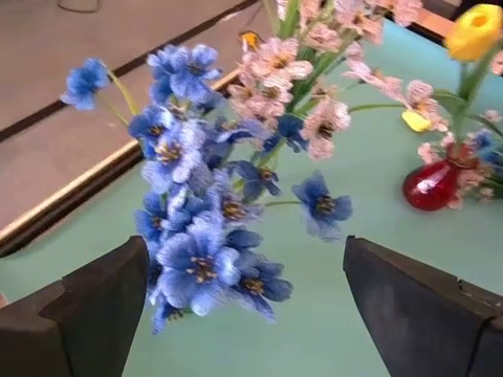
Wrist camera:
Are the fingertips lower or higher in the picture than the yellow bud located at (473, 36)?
In the picture, the fingertips appear lower than the yellow bud located at (473, 36).

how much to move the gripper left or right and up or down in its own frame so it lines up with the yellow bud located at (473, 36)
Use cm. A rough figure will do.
Go 18 cm right and 8 cm up.

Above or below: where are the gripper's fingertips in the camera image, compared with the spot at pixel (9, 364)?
In the camera image, the gripper's fingertips are above the spot at pixel (9, 364).

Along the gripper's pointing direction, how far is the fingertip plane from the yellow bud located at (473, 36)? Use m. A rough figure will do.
Something like 0.18 m.

